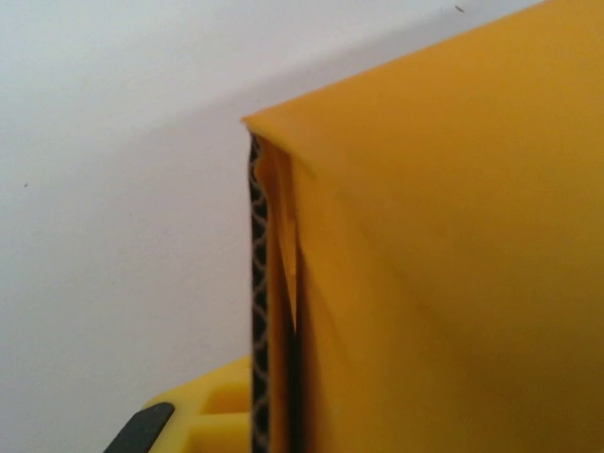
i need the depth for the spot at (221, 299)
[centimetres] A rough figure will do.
about 14 cm
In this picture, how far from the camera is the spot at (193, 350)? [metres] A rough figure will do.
about 0.13 m
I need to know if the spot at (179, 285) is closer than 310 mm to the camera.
yep
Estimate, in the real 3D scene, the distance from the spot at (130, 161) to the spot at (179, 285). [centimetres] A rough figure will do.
about 6 cm
